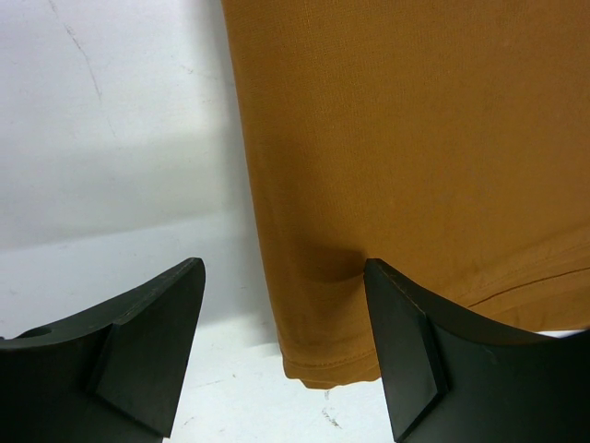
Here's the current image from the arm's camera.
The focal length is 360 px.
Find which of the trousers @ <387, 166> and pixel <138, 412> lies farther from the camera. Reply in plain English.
That's the trousers @ <387, 166>.
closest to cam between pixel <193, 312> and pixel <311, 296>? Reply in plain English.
Pixel <193, 312>, by the look of it.
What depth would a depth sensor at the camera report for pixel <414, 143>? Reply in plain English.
The depth is 15.5 cm.
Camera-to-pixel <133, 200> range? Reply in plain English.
About 15.9 cm.
